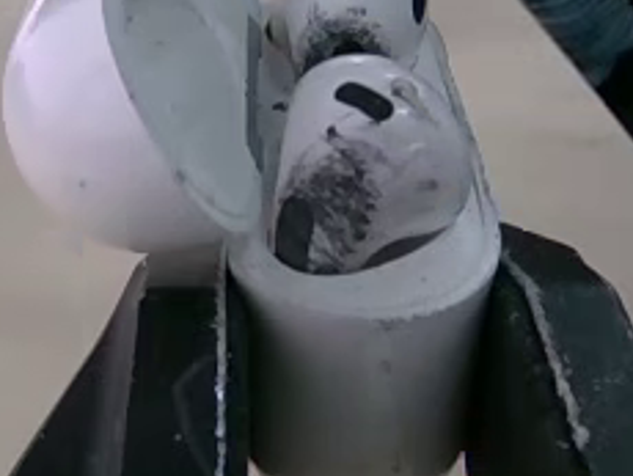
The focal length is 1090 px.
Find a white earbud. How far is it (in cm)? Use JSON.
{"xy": [378, 158], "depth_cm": 7.4}
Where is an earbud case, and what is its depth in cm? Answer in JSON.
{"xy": [144, 89], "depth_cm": 6.9}
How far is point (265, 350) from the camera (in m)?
0.077
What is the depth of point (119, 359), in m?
0.070
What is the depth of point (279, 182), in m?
0.077
